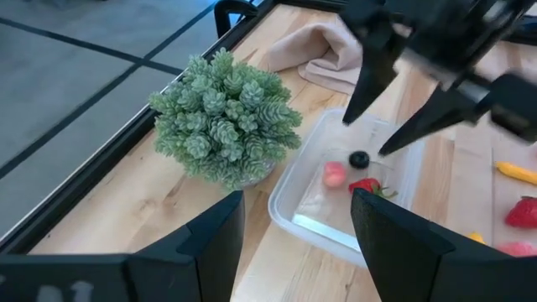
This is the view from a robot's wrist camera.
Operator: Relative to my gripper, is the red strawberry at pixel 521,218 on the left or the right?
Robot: right
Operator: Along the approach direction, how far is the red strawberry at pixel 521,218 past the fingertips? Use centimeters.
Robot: approx. 14.4 cm
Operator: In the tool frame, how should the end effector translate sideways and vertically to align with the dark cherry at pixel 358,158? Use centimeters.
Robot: 9.7 cm to the right, 6.5 cm down
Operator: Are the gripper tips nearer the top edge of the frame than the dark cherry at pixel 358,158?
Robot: no
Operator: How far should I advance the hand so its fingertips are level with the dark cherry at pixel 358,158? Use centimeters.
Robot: approx. 21.7 cm
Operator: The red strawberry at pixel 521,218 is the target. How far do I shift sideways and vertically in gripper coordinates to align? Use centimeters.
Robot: 24.9 cm to the right, 10.3 cm down
